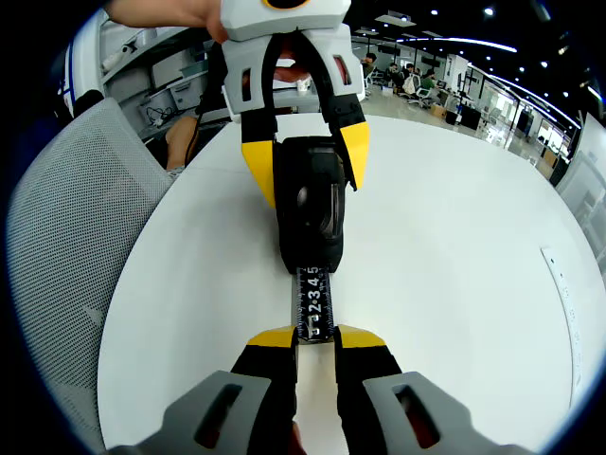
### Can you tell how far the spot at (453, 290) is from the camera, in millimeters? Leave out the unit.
138

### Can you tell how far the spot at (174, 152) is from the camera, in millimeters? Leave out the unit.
673

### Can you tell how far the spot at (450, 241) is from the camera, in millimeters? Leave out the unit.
173

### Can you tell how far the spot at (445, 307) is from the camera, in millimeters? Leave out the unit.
129

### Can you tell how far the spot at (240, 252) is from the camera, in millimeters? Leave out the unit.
170

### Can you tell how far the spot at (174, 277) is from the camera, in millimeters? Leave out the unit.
152

